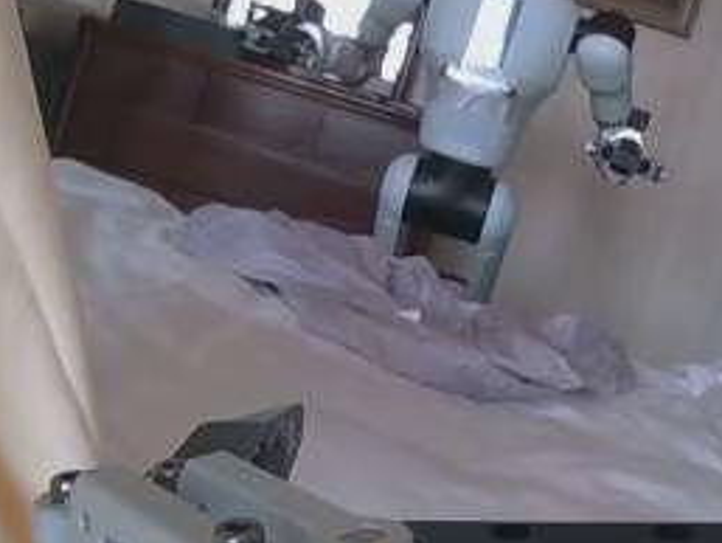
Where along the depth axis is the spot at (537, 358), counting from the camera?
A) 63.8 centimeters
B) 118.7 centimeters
B) 118.7 centimeters

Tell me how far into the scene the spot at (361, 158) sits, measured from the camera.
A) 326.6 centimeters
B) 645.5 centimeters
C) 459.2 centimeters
A) 326.6 centimeters

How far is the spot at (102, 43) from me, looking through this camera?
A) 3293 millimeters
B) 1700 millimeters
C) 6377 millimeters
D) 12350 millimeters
A) 3293 millimeters

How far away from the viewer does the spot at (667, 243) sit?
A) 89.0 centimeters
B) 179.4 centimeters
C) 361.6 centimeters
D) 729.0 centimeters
C) 361.6 centimeters

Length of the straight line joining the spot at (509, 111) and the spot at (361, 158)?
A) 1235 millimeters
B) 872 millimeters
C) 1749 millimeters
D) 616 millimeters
A) 1235 millimeters

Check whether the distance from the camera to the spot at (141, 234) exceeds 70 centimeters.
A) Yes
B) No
A) Yes

